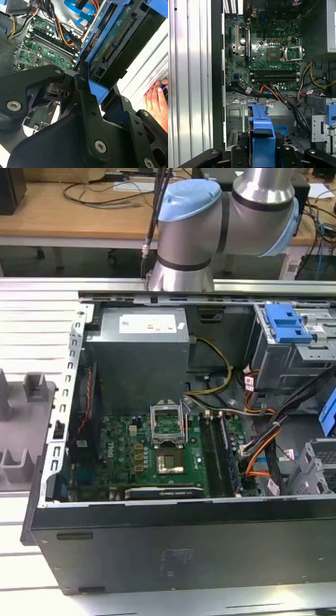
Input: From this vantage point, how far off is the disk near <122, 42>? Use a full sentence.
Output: The depth of the disk near <122, 42> is 11.4 cm.
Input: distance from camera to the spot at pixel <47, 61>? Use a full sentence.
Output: Relative to the camera, the spot at pixel <47, 61> sits at a depth of 45.8 cm.
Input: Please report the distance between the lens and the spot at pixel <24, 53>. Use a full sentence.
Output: The estimated depth of the spot at pixel <24, 53> from the camera is 45.0 cm.
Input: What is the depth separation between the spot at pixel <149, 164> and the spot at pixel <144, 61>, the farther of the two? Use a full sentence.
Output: Subtracting the depth of the spot at pixel <149, 164> from that of the spot at pixel <144, 61> gives 39.3 cm.
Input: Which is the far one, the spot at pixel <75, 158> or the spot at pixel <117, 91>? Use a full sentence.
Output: From the camera's viewpoint, the farther of the spot at pixel <75, 158> and the spot at pixel <117, 91> is the spot at pixel <117, 91>.
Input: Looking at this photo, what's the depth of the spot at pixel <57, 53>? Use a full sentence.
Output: The z-distance from the camera to the spot at pixel <57, 53> is 43.9 cm.
